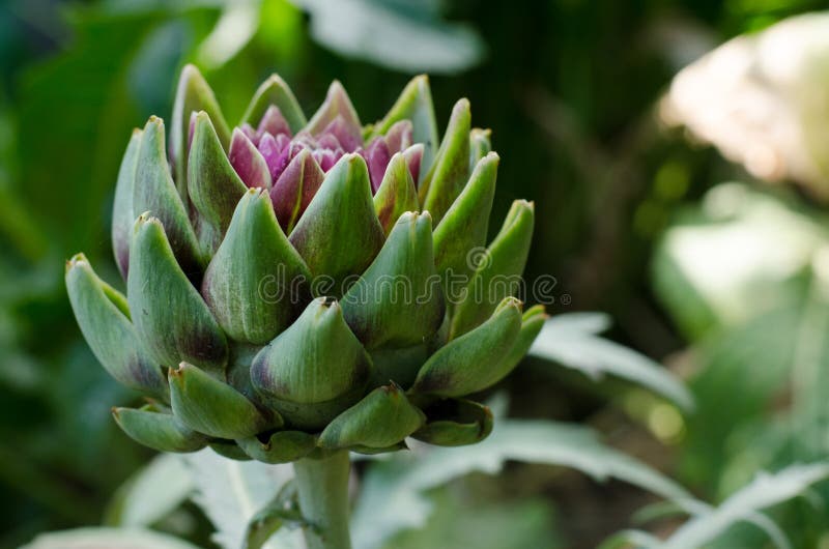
Q1. Given 20 centimetres, is the point at 477,416 nearer the camera than that?
A1. No.

Q2. Depth reading at the artichoke?
A2. About 29.4 centimetres.

Q3. Compute the norm of the vector from the artichoke at pixel 307,278 to the serrated leaf at pixel 604,356.
A3. About 13.4 centimetres.

Q4. Checking: how far is the serrated leaf at pixel 604,356 from my camera right now?
A4. About 40.1 centimetres.

Q5. how far away is the point at 768,269 from the camera in this shot
A5. About 53.4 centimetres.

